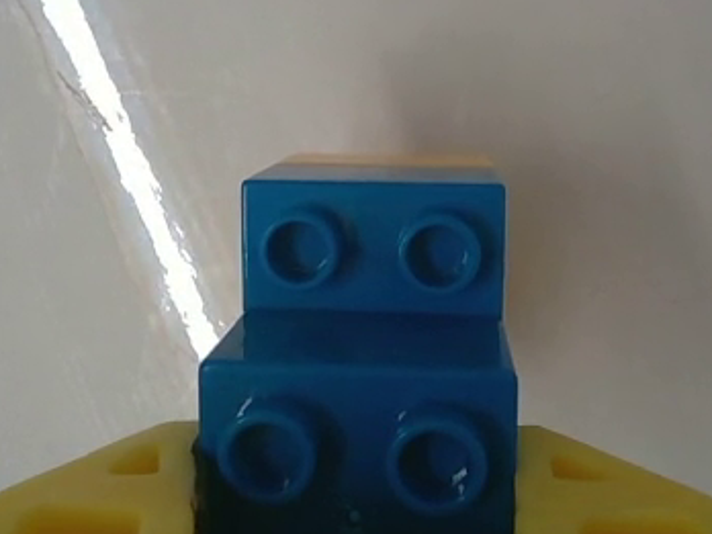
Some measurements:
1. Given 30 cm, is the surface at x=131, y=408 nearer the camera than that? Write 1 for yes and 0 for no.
1
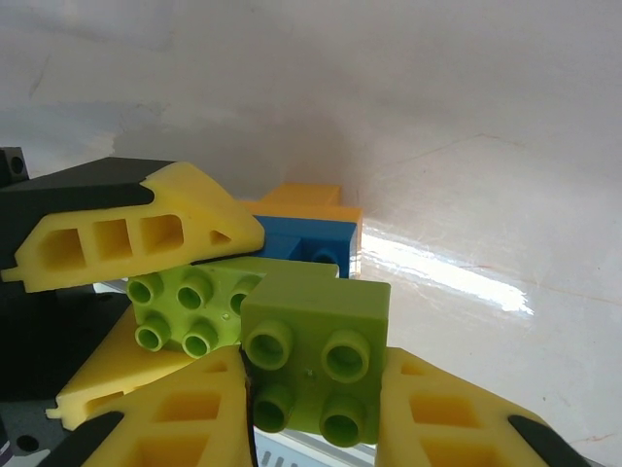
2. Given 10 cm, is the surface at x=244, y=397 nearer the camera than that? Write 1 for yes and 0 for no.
1
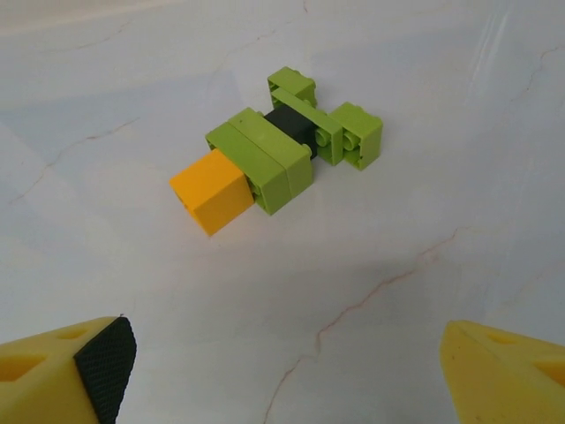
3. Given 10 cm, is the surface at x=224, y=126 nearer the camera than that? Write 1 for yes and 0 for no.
0
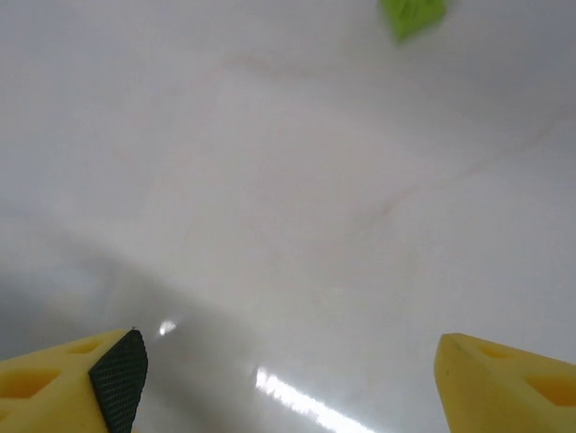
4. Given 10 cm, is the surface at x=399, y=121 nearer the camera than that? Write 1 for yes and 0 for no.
0
